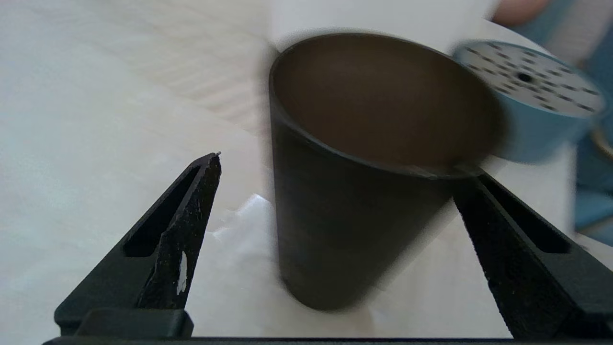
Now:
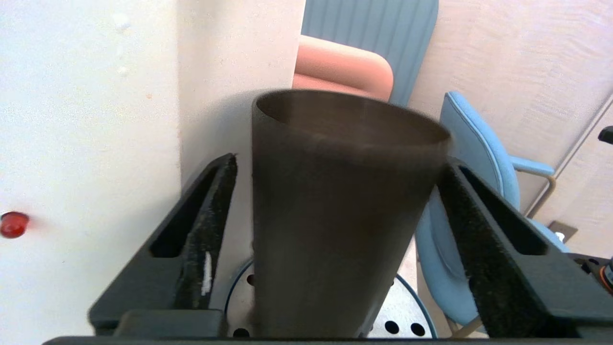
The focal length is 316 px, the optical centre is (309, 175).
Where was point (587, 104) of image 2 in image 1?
out of view
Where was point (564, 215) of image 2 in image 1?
out of view
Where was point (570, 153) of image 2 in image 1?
out of view
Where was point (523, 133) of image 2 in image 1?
out of view
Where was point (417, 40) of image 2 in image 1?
out of view
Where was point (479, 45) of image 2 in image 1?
out of view
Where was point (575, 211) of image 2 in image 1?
out of view
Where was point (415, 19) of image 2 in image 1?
out of view
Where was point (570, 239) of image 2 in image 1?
out of view
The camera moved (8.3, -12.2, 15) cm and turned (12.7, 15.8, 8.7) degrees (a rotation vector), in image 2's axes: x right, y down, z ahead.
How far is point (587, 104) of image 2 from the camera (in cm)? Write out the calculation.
Match in image 1: out of view, so can't triangulate
Estimated depth ≈ 103.4 cm
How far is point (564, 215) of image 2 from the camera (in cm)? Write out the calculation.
Match in image 1: out of view, so can't triangulate
Estimated depth ≈ 122.3 cm
